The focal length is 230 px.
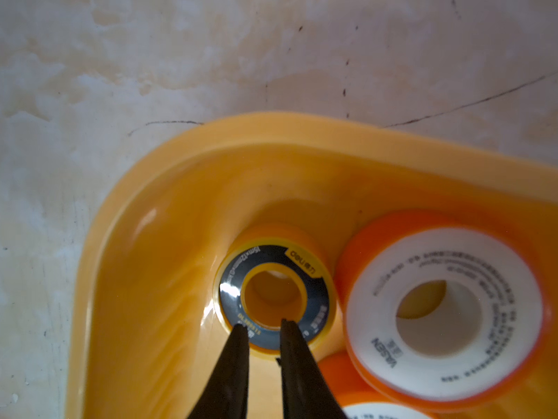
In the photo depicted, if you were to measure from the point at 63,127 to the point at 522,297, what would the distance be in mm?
217

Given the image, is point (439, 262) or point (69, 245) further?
point (69, 245)

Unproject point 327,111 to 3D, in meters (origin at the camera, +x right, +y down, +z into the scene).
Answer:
(0.022, -0.043, 0.110)

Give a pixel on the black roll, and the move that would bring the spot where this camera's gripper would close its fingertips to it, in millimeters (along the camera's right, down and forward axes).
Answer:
[317, 300], offset (22, -12, 5)

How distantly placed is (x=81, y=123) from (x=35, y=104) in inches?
1.09

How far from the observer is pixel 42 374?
149 mm

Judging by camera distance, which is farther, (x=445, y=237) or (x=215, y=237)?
(x=215, y=237)

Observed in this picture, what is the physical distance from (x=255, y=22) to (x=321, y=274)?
109 millimetres

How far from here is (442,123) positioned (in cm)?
10.8

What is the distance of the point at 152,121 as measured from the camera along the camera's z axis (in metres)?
0.12

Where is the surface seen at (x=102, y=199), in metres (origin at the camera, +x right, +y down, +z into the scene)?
(-0.099, -0.005, 0.124)

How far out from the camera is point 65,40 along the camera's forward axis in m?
0.11

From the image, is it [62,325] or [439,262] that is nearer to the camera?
[439,262]

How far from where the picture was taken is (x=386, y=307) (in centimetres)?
9.6

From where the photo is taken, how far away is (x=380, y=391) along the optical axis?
99 millimetres

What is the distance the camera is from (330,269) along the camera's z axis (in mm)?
108

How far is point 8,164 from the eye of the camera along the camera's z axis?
123mm

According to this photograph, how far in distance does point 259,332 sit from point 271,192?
59mm
